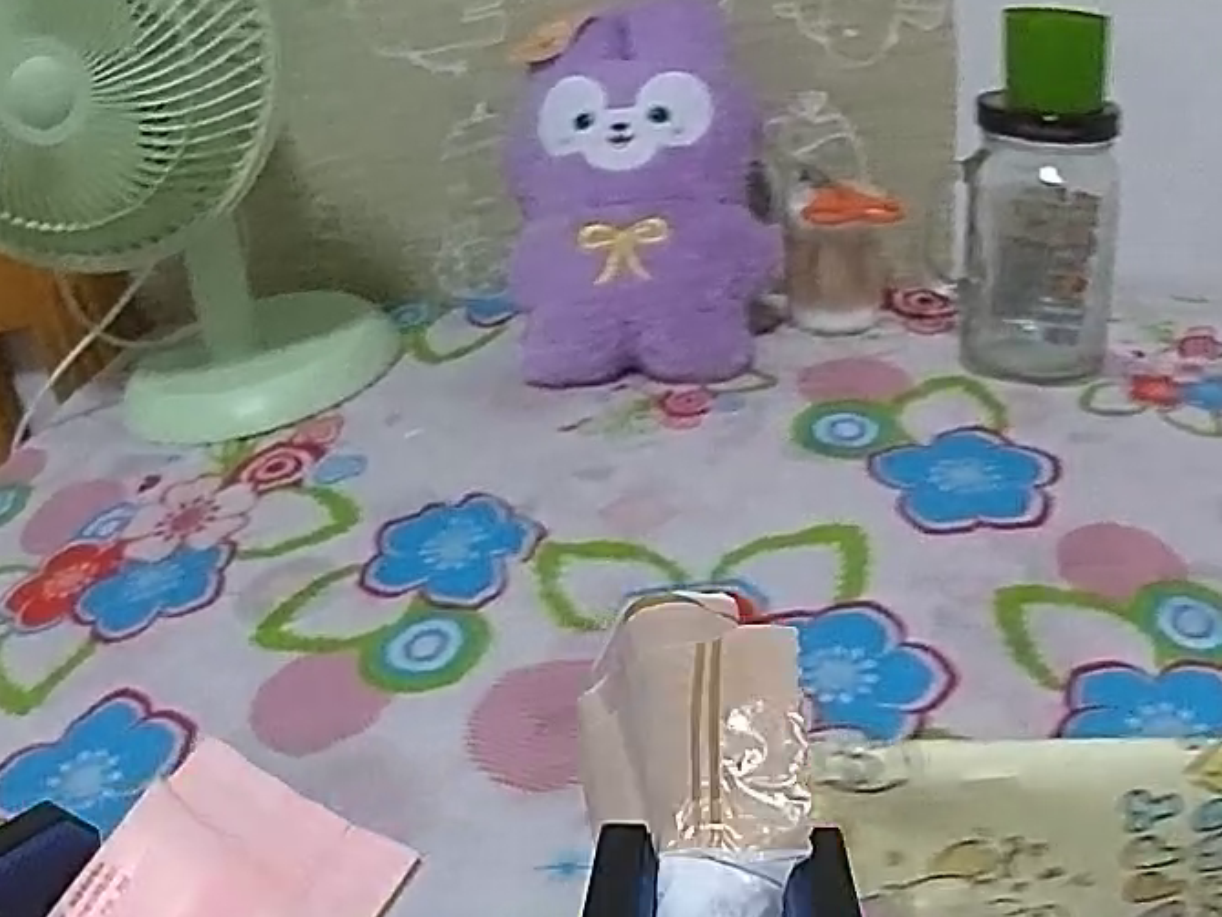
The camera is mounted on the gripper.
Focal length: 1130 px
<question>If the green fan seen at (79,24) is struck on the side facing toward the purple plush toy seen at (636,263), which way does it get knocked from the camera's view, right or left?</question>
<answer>Left</answer>
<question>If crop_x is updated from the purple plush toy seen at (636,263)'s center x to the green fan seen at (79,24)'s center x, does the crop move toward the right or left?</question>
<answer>Left</answer>
